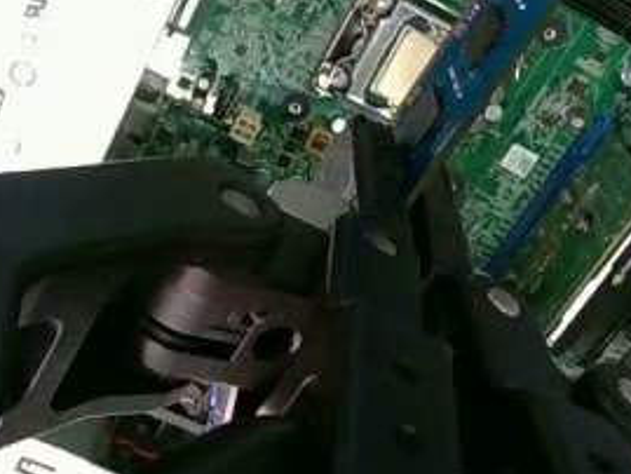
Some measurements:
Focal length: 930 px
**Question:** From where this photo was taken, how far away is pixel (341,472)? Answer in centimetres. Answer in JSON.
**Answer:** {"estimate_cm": 7.6}

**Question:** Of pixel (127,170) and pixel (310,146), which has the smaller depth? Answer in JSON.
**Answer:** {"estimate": "pixel (127,170)"}

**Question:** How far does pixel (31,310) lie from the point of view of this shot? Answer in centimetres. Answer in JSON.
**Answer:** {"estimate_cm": 8.9}

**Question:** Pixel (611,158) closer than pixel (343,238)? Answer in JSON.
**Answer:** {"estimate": false}

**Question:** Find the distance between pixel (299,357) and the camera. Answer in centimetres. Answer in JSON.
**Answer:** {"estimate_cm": 10.5}

